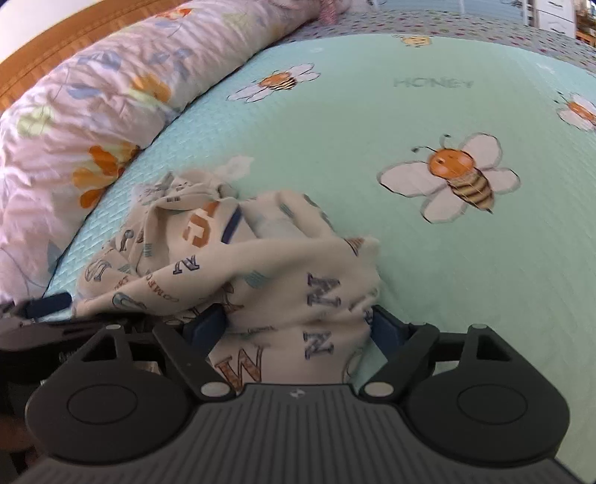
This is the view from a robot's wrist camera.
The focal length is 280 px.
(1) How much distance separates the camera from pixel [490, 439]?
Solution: 3.4 cm
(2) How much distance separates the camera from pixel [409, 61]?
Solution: 40.6 cm
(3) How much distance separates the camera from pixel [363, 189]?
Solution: 23.3 cm
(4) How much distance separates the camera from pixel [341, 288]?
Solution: 12.1 cm
